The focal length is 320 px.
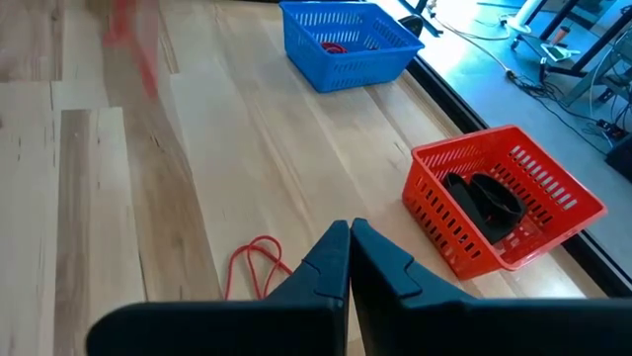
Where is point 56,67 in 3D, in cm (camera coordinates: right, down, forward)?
(-24.6, -10.2, 29.4)

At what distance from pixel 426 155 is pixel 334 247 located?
0.702ft

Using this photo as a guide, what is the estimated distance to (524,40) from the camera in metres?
3.079

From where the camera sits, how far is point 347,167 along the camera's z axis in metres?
0.309

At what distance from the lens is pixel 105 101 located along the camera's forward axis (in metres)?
0.284

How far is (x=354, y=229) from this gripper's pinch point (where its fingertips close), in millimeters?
18

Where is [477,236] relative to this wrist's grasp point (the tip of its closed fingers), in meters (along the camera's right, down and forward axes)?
(0.098, 0.022, 0.114)

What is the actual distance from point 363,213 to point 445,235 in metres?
0.069

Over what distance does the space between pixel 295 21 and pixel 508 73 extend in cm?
292.4

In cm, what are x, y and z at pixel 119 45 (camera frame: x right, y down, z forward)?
(-21.5, -14.1, 33.8)

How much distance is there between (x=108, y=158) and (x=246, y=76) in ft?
0.557

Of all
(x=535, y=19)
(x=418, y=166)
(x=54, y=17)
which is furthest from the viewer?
(x=535, y=19)

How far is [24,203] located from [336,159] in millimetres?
237

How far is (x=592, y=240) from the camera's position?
303 millimetres

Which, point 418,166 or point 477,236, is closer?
point 477,236

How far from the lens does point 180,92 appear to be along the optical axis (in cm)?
31.5

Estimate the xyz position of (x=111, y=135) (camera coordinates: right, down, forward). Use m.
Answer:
(-0.174, -0.035, 0.262)

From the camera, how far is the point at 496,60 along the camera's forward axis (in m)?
2.813

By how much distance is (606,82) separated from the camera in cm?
255.9

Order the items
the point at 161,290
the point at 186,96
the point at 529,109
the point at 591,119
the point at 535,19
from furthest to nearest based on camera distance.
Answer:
the point at 535,19, the point at 591,119, the point at 529,109, the point at 186,96, the point at 161,290

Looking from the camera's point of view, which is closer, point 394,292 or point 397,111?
point 394,292

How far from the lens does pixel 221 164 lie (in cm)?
27.3

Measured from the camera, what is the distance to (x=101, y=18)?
1.180ft

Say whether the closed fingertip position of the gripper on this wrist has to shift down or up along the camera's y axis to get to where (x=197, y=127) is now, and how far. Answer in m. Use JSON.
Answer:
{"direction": "up", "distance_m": 0.065}

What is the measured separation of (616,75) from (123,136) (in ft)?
11.448

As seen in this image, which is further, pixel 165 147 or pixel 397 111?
pixel 397 111

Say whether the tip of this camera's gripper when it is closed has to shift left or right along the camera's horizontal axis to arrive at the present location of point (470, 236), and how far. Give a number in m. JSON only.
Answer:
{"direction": "right", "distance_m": 0.096}
